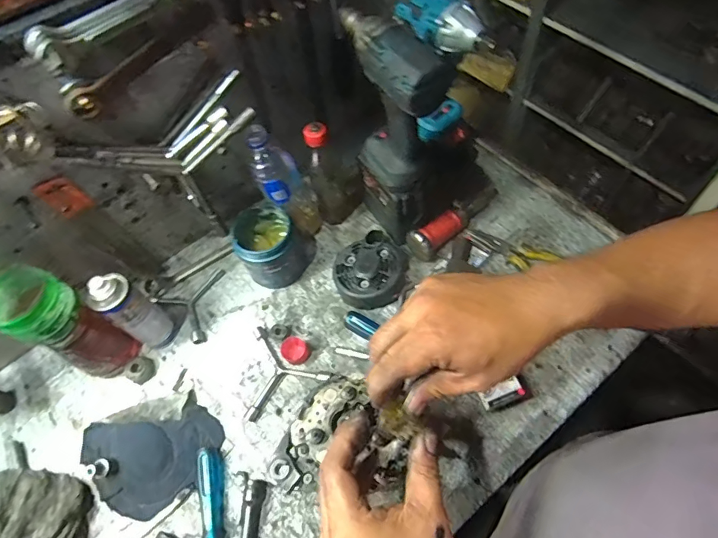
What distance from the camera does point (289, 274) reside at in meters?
0.71

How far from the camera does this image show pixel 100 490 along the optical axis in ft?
1.96

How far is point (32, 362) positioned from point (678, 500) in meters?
0.81

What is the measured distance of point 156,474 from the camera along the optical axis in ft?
1.99

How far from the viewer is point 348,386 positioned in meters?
0.46

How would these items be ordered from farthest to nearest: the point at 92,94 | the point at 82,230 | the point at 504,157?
the point at 504,157 > the point at 82,230 > the point at 92,94

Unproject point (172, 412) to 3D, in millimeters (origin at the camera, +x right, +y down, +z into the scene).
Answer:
(-255, 197, 638)

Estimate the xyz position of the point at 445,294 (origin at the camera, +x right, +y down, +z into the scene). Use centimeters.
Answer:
(6.3, 1.8, 33.1)

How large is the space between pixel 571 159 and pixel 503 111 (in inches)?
12.16

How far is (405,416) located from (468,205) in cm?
47.3

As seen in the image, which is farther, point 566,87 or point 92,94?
point 566,87

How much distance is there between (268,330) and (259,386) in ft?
0.27

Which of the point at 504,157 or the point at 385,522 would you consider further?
the point at 504,157

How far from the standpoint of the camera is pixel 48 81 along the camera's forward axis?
1.582 feet

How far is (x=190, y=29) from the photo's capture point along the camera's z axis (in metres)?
0.53

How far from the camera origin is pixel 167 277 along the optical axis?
76.5cm

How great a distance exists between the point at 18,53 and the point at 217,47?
0.669ft

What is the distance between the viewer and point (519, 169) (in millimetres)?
808

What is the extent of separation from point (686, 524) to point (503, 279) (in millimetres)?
180

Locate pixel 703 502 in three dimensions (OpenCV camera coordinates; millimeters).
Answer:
(198, 134, 258)

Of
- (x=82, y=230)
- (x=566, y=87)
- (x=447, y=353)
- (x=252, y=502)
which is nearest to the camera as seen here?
(x=447, y=353)

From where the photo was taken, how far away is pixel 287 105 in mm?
692
